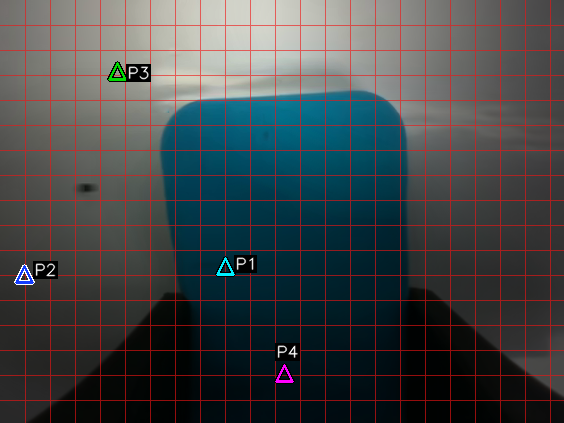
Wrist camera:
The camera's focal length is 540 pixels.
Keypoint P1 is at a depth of 10.9 centimetres.
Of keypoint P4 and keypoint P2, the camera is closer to keypoint P4.
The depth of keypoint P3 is 13.3 centimetres.
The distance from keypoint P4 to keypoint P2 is 7.3 centimetres.
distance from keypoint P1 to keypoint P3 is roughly 5.9 centimetres
